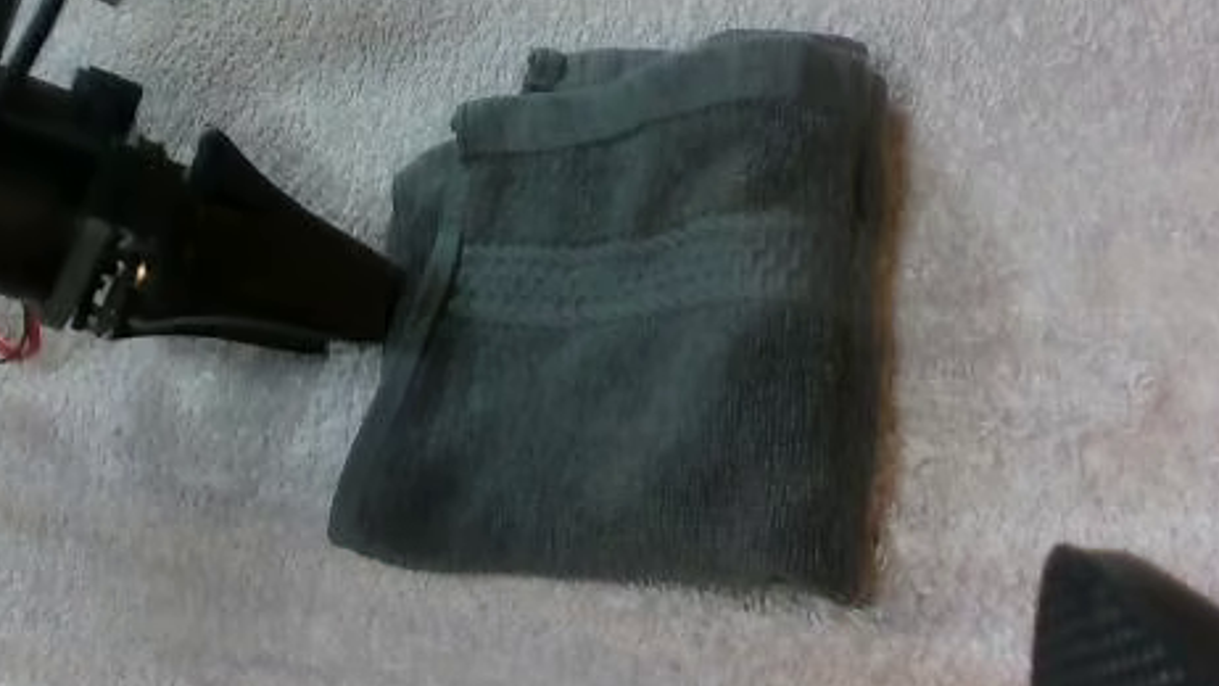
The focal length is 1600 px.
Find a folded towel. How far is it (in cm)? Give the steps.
Location: (679, 344)
Edges: (599, 580), (637, 51)
Apparent size = sqrt((637 - 599)^2 + (580 - 51)^2) = 530 px
Actual size ≈ 15.5 cm
Depth = focal length * actual size / apparent size = 1600 * 15.5 / 530 = 46.8 cm
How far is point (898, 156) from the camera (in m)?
0.433
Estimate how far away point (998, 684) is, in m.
0.376
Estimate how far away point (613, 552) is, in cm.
42.4
